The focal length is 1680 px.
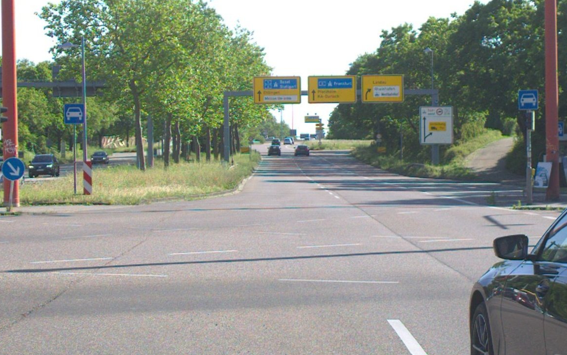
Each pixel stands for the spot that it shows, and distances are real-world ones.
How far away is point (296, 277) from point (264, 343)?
6831mm

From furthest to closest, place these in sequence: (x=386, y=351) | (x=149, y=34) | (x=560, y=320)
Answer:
(x=149, y=34) → (x=386, y=351) → (x=560, y=320)

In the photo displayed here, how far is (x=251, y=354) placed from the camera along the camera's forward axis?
42.9 feet

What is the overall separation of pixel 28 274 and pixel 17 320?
5.72 meters

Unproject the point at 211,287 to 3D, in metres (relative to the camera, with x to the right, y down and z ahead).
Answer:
(-0.82, 1.25, 19.09)

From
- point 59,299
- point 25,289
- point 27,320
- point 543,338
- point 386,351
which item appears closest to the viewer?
point 543,338

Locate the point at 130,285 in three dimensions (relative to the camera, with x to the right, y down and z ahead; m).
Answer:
(-1.77, 1.24, 19.50)

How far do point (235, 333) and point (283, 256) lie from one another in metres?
10.8

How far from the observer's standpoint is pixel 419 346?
13.6 meters

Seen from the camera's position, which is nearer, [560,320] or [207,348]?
[560,320]

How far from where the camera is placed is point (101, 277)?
67.1 feet

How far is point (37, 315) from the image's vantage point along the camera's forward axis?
16.0 meters

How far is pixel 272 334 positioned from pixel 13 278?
6.69m

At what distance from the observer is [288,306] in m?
17.0

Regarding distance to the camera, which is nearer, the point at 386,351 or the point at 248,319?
the point at 386,351

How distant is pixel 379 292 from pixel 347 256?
660 cm

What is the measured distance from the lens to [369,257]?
25.0 m

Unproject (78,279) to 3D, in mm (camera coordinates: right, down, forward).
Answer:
(-2501, 1233, 20436)

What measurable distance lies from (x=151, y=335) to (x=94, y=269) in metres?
7.92

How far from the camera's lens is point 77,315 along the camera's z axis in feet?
52.3

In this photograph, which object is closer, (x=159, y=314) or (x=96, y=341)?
(x=96, y=341)

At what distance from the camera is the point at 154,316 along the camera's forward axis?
15878mm

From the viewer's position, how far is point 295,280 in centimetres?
2030
